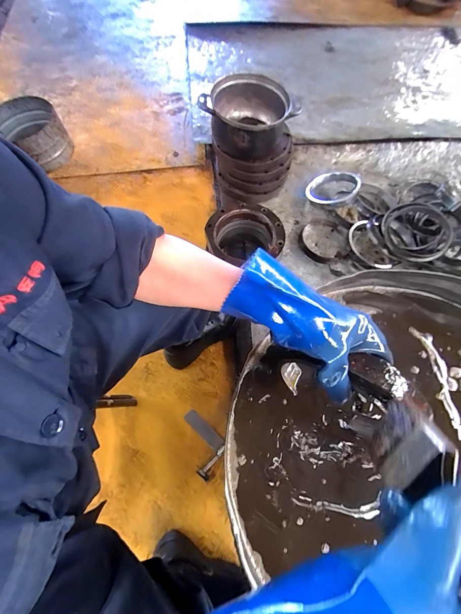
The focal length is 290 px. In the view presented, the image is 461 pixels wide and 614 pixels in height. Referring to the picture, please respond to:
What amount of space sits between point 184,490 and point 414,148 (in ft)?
4.453

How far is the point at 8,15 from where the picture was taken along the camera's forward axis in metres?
1.586

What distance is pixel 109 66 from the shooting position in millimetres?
1443

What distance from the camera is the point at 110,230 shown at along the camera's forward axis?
0.313 metres

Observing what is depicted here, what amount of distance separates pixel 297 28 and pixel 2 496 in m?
2.048

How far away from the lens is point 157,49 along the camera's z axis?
4.871 feet

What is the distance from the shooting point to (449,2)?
154.6cm

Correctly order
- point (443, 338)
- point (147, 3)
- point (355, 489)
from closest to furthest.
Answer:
point (355, 489) → point (443, 338) → point (147, 3)

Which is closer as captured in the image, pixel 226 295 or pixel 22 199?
pixel 22 199

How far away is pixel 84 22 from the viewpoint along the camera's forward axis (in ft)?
5.229

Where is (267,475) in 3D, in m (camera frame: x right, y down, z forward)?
(0.054, 0.249, 0.432)

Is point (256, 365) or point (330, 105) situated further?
point (330, 105)

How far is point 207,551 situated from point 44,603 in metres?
0.479

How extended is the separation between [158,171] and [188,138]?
20.4cm

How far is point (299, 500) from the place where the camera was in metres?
0.419

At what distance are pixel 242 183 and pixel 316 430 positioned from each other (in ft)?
2.645

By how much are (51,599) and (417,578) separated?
33.5cm

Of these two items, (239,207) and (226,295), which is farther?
(239,207)

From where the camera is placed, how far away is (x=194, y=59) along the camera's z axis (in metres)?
1.428

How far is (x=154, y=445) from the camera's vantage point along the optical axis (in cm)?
75.5

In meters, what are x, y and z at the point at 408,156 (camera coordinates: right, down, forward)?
(0.659, -0.558, 1.079)

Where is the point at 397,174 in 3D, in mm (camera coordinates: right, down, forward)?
(616, -488, 1079)

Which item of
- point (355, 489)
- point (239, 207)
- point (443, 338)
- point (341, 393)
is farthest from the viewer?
point (239, 207)
